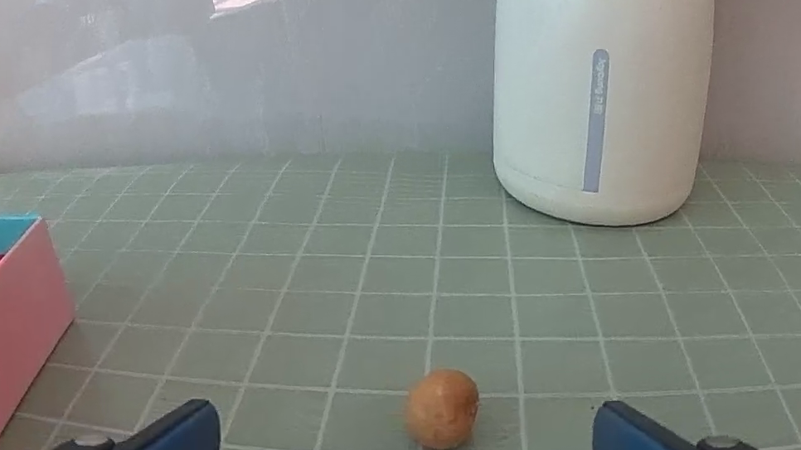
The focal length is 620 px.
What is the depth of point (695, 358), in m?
0.23
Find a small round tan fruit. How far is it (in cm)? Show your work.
Position in the image: (444, 399)
Opposite edges: (434, 449), (448, 370)
Size in pixels = sqrt((448 - 434)**2 + (449 - 370)**2) = 80 px
Real size ~ 2.7 cm
Depth = focal length * real size / size in pixels = 620 * 2.7 / 80 = 20.9 cm
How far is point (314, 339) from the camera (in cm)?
25.9
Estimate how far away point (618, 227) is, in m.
0.33
